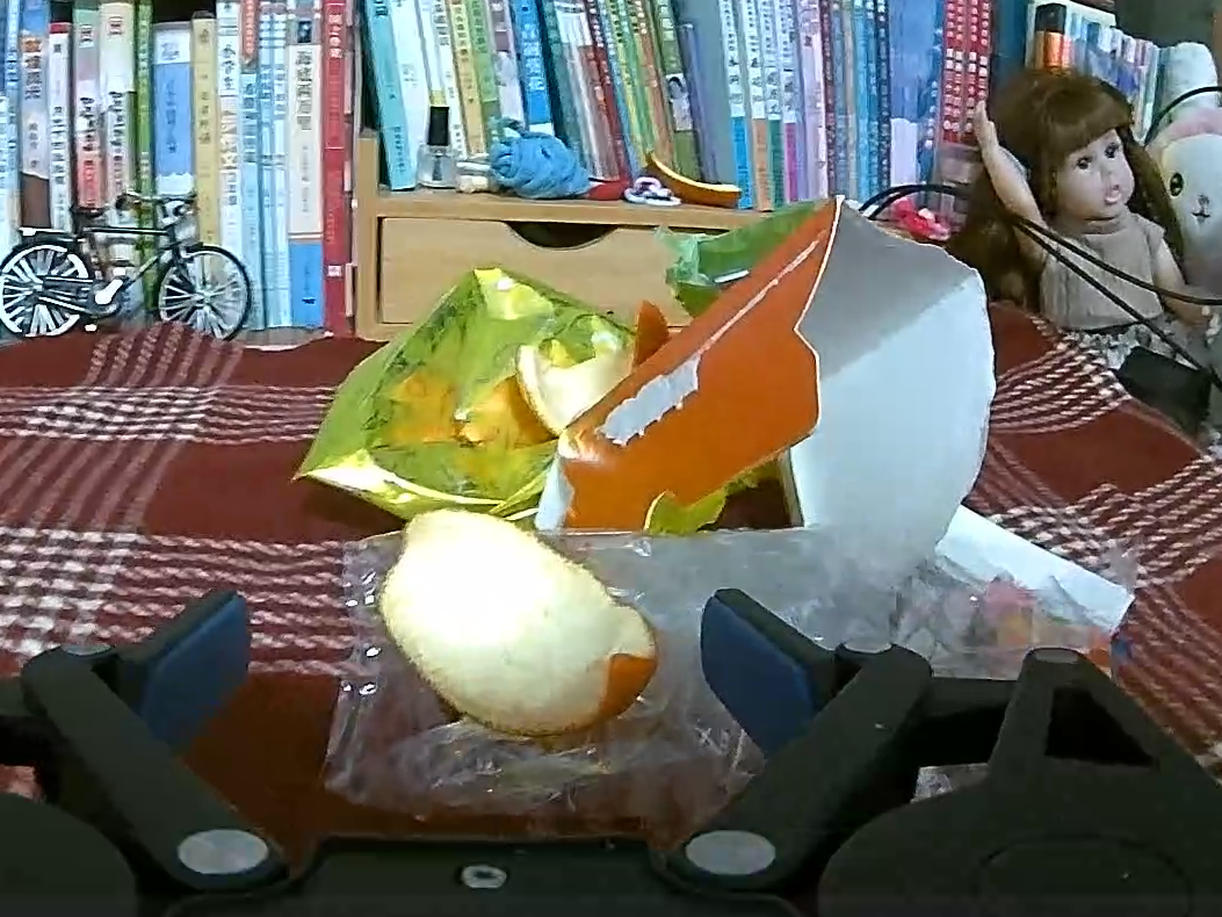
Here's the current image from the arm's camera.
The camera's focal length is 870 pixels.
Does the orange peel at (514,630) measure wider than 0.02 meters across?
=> yes
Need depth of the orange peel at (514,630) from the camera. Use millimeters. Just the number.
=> 165
